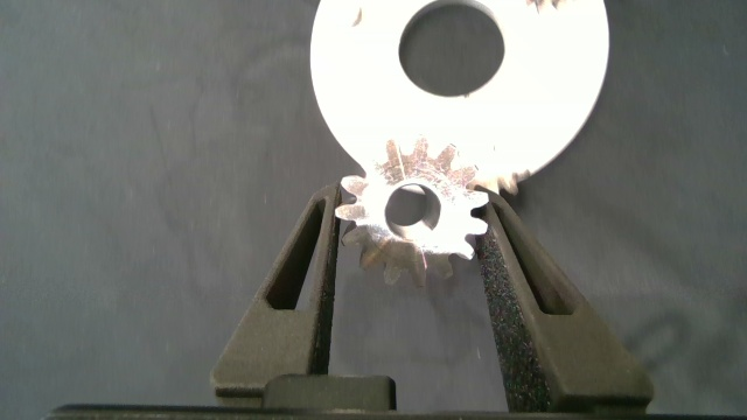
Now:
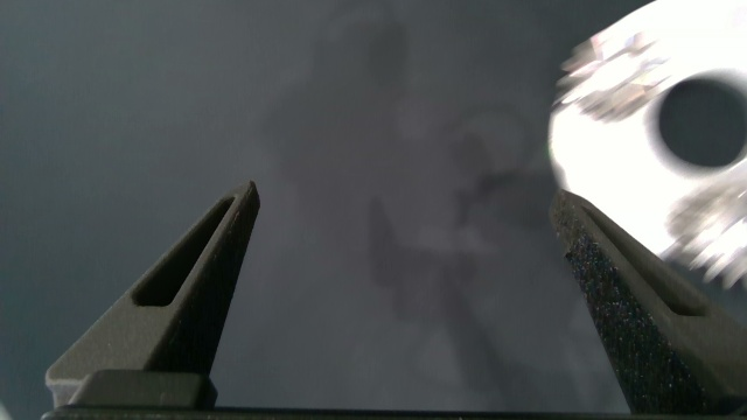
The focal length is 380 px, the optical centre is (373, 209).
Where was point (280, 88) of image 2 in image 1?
[16, 103]
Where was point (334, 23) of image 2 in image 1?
[66, 20]
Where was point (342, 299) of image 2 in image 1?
[125, 346]
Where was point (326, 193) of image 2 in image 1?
[87, 219]
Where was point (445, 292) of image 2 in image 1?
[238, 312]
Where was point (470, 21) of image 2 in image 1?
out of view
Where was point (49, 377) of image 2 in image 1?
on the gripper
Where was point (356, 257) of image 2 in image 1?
[133, 290]
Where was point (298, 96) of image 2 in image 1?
[38, 110]
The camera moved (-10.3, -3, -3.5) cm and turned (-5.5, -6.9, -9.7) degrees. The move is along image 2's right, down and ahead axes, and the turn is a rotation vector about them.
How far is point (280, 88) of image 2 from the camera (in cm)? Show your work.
In image 1: (16, 103)
Lens distortion: small
Without the rotation = (16, 103) rotated by (5.5, 6.9, 9.7) degrees = (106, 23)
Parallax in x = 106 - 280 = -174 px
Pixels from centre = 106 - 373 = -267 px
Depth = (focal length * move right - pixels from centre * move ahead) / parallax = (380 * (-10.3) - (-267) * (-3.5)) / (-174) = (-3914 - 934.5) / (-174) = -4848.5 / (-174) = 27.9 cm
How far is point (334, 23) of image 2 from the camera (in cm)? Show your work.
In image 1: (66, 20)
Lens distortion: small
Without the rotation = (66, 20) rotated by (5.5, 6.9, 9.7) degrees = (157, -55)
Parallax in x = 157 - 334 = -177 px
Pixels from centre = 157 - 373 = -216 px
Depth = (focal length * move right - pixels from centre * move ahead) / parallax = (380 * (-10.3) - (-216) * (-3.5)) / (-177) = (-3914 - 756) / (-177) = -4670 / (-177) = 26.4 cm
